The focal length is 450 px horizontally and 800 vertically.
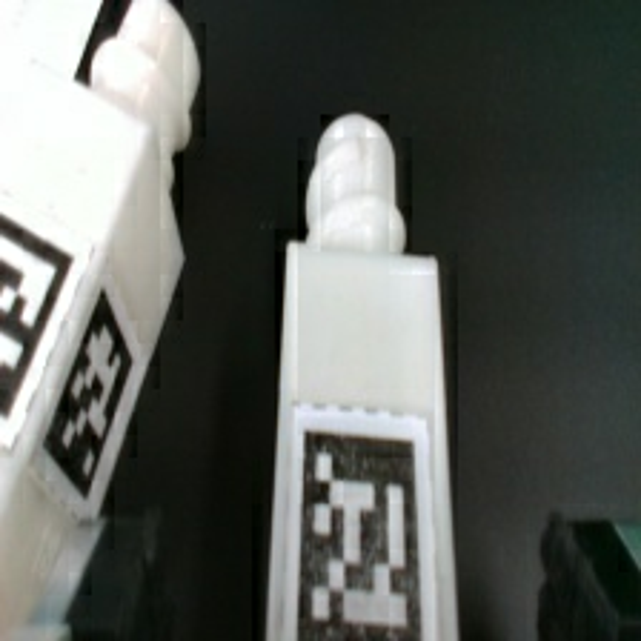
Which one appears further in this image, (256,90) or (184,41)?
(256,90)

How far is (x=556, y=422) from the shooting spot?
4.53 inches

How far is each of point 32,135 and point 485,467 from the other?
10.9 cm

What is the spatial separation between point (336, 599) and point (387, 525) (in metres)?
0.011

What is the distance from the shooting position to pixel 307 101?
140 millimetres

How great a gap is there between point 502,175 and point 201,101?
0.300 ft

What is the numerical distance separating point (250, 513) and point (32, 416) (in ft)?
0.148

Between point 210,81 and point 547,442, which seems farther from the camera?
point 210,81

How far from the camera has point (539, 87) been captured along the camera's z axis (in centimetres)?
14.7

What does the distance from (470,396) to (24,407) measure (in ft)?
0.316

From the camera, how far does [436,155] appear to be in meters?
0.137

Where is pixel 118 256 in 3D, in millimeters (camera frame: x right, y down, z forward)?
(-42, -7, 92)

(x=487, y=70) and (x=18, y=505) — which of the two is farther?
(x=487, y=70)

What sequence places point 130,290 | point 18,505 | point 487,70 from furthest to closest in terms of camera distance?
point 487,70, point 130,290, point 18,505

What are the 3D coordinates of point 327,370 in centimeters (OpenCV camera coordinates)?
(0.0, 0.6, 8.4)

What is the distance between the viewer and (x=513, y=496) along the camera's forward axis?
10.9 cm

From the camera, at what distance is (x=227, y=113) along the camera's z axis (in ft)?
0.449

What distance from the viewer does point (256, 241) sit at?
0.125 metres

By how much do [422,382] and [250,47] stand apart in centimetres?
9.2

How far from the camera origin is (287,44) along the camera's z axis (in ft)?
0.479

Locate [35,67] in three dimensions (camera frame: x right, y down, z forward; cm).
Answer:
(-6.3, -3.0, 9.8)

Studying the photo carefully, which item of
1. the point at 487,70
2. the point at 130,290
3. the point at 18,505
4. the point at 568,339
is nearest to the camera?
the point at 18,505

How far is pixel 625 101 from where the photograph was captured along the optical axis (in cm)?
14.8
